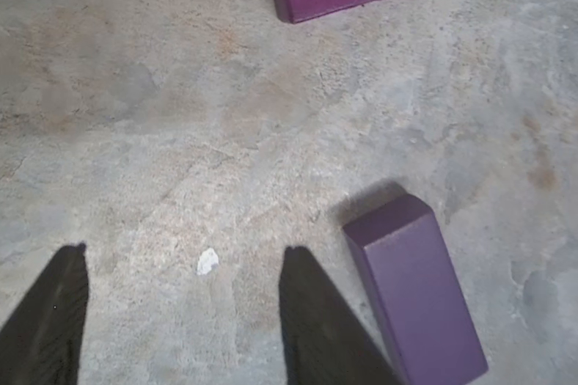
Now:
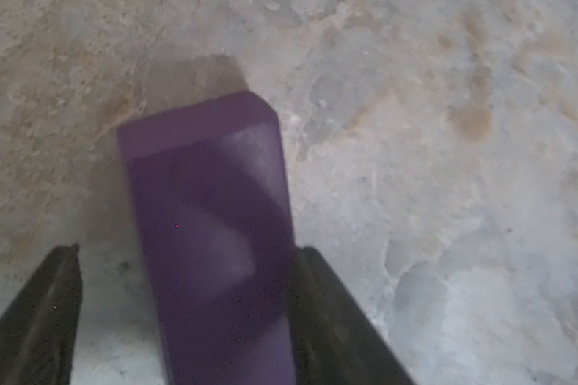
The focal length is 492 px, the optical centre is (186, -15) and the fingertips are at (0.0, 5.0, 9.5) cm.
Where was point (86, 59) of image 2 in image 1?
[323, 192]
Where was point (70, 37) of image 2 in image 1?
[313, 182]
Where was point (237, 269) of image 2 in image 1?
[434, 292]
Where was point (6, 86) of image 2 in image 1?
[286, 216]
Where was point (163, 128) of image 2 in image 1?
[369, 223]
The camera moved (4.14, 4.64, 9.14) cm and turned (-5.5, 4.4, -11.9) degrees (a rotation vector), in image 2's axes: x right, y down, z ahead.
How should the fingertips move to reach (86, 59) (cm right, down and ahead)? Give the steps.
In image 1: (323, 192)
Lens distortion: small
With the camera's turn undone = (323, 192) rotated by (5.5, -4.4, 11.9) degrees = (241, 155)
Shift in x = 241 - 86 = 155 px
Pixels from centre = 241 - 186 = 55 px
Depth = (focal length * move right - pixels from centre * move ahead) / shift = (492 * 4.14 - 55 * 9.14) / 155 = (2036.88 - 502.7) / 155 = 1534.18 / 155 = 9.9 cm
Right of the camera = (x - centre x) * depth / focal length = (86 - 186) * 9.9 / 492 = -2.0 cm
Down from the camera = (y - centre y) * depth / focal length = (59 - (-15)) * 9.9 / 492 = 1.5 cm
Offset = (right, down, depth) - fingertips = (-2.0, 1.5, 9.9) - (0.0, 5.0, 9.5) = (-2.0, -3.5, 0.4) cm
Between the fingers? no
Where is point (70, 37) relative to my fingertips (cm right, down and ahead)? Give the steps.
In image 1: (313, 182)
Lens distortion: small
With the camera's turn undone = (313, 182) rotated by (5.5, -4.4, 11.9) degrees = (234, 144)
Shift in x = 234 - 70 = 164 px
Pixels from centre = 234 - 186 = 48 px
Depth = (focal length * move right - pixels from centre * move ahead) / shift = (492 * 4.14 - 48 * 9.14) / 164 = (2036.88 - 438.72) / 164 = 1598.16 / 164 = 9.7 cm
Right of the camera = (x - centre x) * depth / focal length = (70 - 186) * 9.7 / 492 = -2.3 cm
Down from the camera = (y - centre y) * depth / focal length = (37 - (-15)) * 9.7 / 492 = 1.0 cm
Offset = (right, down, depth) - fingertips = (-2.3, 1.0, 9.7) - (0.0, 5.0, 9.5) = (-2.3, -4.0, 0.2) cm
Between the fingers? no
